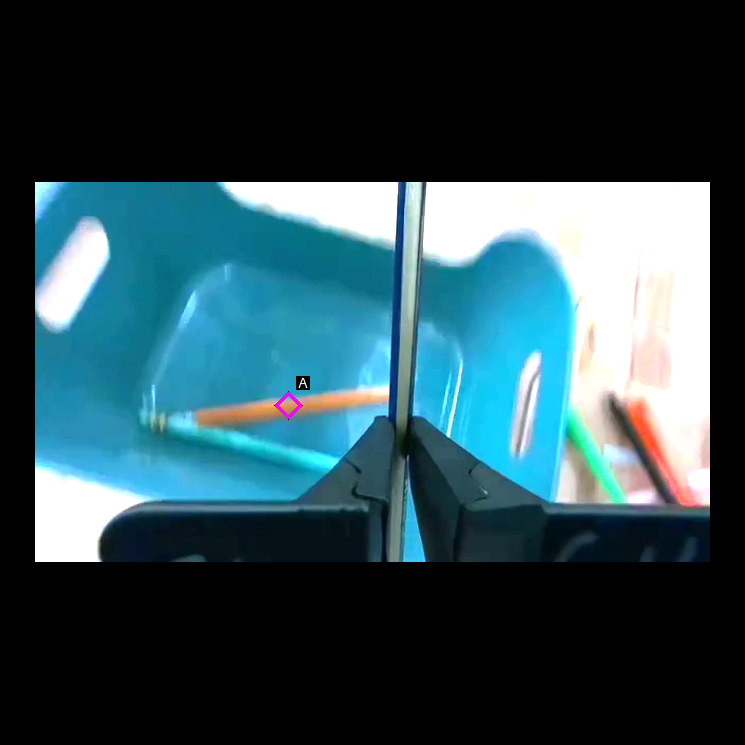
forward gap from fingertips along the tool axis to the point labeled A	15.2 cm
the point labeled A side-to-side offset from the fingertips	8.0 cm to the left
